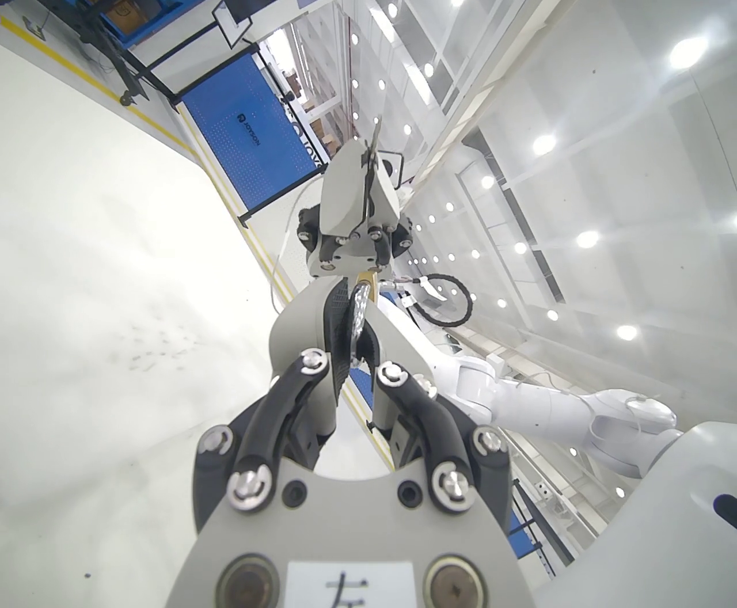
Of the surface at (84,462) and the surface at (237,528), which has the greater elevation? the surface at (237,528)
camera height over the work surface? ~20.4 centimeters
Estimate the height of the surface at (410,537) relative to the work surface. ~18.9 centimeters
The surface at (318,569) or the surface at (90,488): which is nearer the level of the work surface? the surface at (90,488)
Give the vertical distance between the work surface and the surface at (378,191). ~23.6 centimeters
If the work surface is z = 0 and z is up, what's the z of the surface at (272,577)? ~16.4 centimeters
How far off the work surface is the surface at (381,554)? ~18.3 centimeters
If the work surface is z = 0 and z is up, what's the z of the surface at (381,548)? ~18.3 centimeters
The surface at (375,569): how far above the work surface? ~18.1 centimeters
